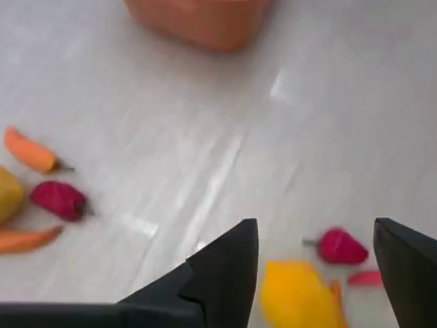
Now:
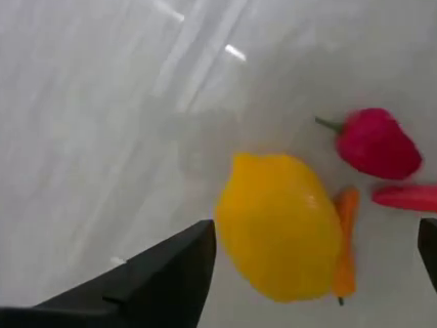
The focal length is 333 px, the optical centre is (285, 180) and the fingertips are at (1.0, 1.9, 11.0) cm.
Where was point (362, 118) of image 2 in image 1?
[330, 234]
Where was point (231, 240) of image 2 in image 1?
[271, 314]
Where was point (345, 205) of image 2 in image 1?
[335, 293]
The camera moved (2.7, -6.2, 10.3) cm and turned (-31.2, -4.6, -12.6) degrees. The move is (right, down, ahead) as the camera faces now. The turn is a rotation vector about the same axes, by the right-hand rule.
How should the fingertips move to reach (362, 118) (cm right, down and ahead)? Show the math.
Match in image 1: (330, 234)
Lens distortion: small
Without the rotation = (330, 234) rotated by (31.2, 4.6, 12.6) degrees = (369, 59)
Disparity in y = 59 - 118 = -59 px
Pixels from centre = 59 - 180 = -121 px
Depth = (focal length × move down - pixels from centre × move ahead) / disparity = (333 × (-6.2) - (-121) × 10.3) / (-59) = (-2064.6 - (-1246.3)) / (-59) = -818.3 / (-59) = 13.9 cm
Right of the camera = (x - centre x) × depth / focal length = (362 - 285) × 13.9 / 333 = 3.2 cm
Down from the camera = (y - centre y) × depth / focal length = (118 - 180) × 13.9 / 333 = -2.6 cm
Offset = (right, down, depth) - fingertips = (3.2, -2.6, 13.9) - (1.0, 1.9, 11.0) = (2.2, -4.5, 2.9) cm
Would closing now pinch that exact spot? no
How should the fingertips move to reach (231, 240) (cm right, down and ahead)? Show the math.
Match in image 1: (271, 314)
Lens distortion: small
Without the rotation = (271, 314) rotated by (31.2, 4.6, 12.6) degrees = (291, 124)
Disparity in y = 124 - 240 = -116 px
Pixels from centre = 124 - 180 = -56 px
Depth = (focal length × move down - pixels from centre × move ahead) / disparity = (333 × (-6.2) - (-56) × 10.3) / (-116) = (-2064.6 - (-576.8)) / (-116) = -1487.8 / (-116) = 12.8 cm
Right of the camera = (x - centre x) × depth / focal length = (231 - 285) × 12.8 / 333 = -2.1 cm
Down from the camera = (y - centre y) × depth / focal length = (240 - 180) × 12.8 / 333 = 2.3 cm
Offset = (right, down, depth) - fingertips = (-2.1, 2.3, 12.8) - (1.0, 1.9, 11.0) = (-3.1, 0.4, 1.8) cm
Would closing now pinch that exact spot? no
